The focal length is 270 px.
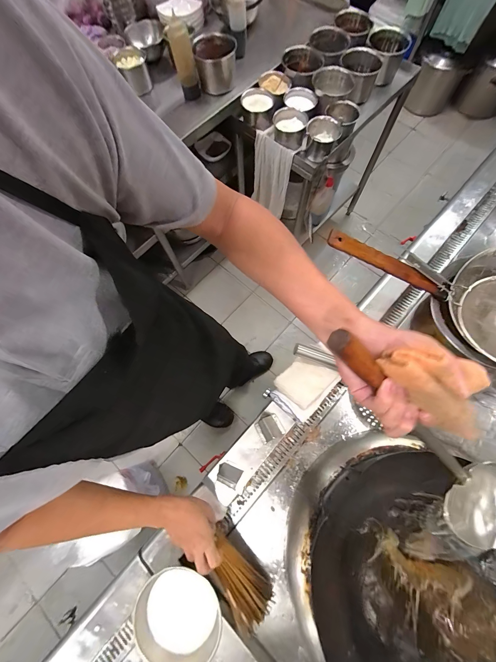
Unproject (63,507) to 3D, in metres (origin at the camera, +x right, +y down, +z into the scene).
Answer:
(-0.286, 0.273, 0.415)

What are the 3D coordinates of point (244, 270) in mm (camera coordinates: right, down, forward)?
(-5, -88, 393)

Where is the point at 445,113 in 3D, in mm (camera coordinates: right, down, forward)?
(1409, -1554, 1919)

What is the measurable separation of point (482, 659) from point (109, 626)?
71.2 centimetres

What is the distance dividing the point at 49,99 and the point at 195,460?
57.82 inches

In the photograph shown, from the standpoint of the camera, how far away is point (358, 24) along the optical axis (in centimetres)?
105.9

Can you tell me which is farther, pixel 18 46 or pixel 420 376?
pixel 420 376

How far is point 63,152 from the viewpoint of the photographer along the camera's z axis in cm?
17.9

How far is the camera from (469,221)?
926mm

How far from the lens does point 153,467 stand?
138.6 centimetres

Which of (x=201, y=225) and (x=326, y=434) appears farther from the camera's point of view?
(x=326, y=434)

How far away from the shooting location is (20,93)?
156 millimetres

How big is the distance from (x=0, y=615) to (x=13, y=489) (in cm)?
180.7

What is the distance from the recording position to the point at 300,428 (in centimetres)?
73.2

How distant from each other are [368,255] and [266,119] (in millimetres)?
709

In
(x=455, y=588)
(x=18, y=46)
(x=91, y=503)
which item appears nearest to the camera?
(x=18, y=46)

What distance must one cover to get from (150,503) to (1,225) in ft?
1.682

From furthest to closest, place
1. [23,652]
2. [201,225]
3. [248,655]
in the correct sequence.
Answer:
[23,652] > [248,655] > [201,225]

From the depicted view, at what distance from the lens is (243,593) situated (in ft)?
1.850

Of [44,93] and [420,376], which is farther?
[420,376]

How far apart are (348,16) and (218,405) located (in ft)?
5.885

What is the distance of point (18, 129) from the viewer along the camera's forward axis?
157 mm

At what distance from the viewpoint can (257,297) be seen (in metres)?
1.679
